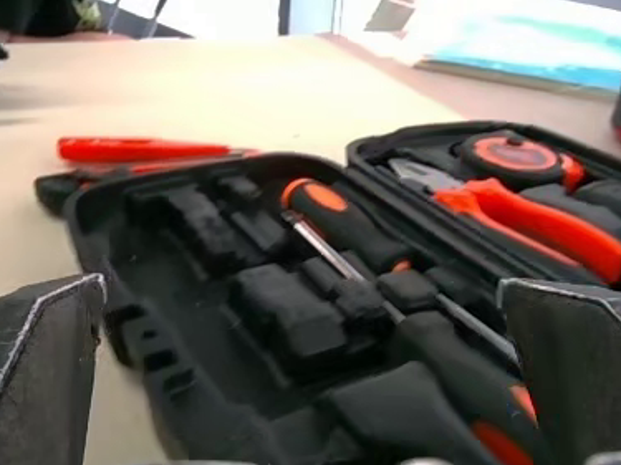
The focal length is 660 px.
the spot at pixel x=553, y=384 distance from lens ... 90 millimetres
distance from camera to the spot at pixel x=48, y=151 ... 403 millimetres
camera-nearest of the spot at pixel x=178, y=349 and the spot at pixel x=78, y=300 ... The spot at pixel x=78, y=300
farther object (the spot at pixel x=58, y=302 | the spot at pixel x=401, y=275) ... The spot at pixel x=401, y=275
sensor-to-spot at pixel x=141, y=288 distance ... 252 millimetres
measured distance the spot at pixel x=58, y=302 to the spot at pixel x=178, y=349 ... 119 millimetres
